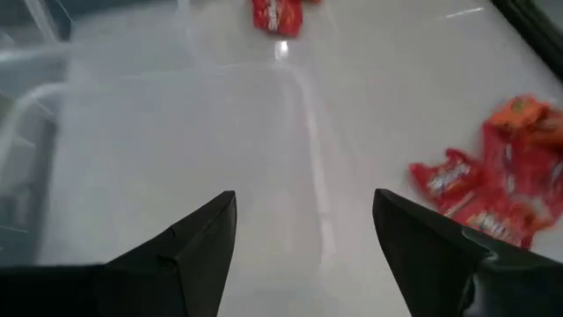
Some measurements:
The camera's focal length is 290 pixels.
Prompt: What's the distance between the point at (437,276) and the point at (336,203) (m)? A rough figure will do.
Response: Roughly 0.27 m.

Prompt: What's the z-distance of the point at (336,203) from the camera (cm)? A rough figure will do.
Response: The point at (336,203) sits about 34 cm away.

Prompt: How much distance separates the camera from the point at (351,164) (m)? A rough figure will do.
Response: Its depth is about 0.36 m.

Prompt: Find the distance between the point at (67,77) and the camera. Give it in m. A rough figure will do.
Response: Estimated at 0.46 m.

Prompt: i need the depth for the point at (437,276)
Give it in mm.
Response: Roughly 71 mm from the viewpoint.

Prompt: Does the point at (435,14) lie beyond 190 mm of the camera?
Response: Yep

